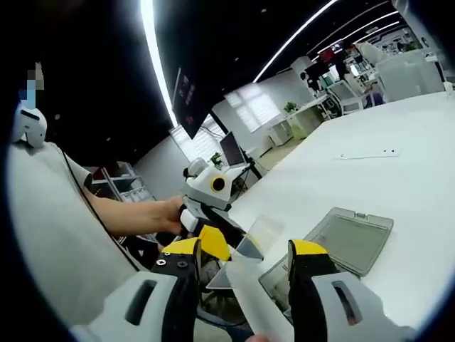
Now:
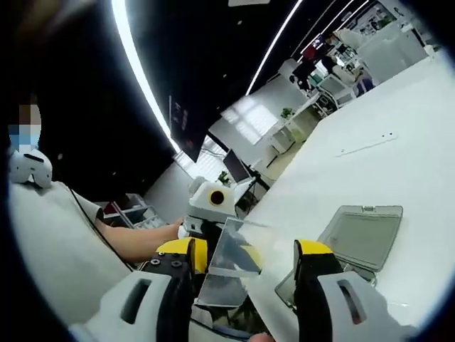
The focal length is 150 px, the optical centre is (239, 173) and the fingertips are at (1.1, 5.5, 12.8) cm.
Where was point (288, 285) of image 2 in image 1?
[272, 276]
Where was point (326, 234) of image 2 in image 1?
[316, 232]
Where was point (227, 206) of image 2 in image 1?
[225, 192]
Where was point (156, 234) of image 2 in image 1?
[144, 209]
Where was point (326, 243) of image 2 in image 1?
[317, 241]
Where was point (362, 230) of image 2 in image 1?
[351, 235]
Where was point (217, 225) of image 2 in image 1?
[213, 210]
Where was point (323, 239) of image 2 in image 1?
[312, 237]
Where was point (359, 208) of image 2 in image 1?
[351, 213]
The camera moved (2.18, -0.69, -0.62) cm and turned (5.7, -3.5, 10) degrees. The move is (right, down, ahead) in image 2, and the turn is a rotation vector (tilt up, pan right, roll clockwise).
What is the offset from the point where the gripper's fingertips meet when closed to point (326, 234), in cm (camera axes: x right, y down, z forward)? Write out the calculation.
Same point in image 1: (316, 232)
Lens distortion: too large to triangulate
Depth ≈ 26.1 cm
Right of the camera ≈ 18.6 cm
Down from the camera ≈ 13.0 cm
From the fingertips = (right, down, depth) - fingertips = (18.6, 13.0, 26.1) - (1.1, 5.5, 12.8) = (17.5, 7.5, 13.3) cm
Between the fingers? no
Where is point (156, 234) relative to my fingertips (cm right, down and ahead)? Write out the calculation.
Same point in image 1: (144, 209)
Lens distortion: too large to triangulate
Depth ≈ 27.5 cm
Right of the camera ≈ -18.5 cm
Down from the camera ≈ 13.7 cm
From the fingertips = (right, down, depth) - fingertips = (-18.5, 13.7, 27.5) - (1.1, 5.5, 12.8) = (-19.6, 8.2, 14.7) cm
Between the fingers? no
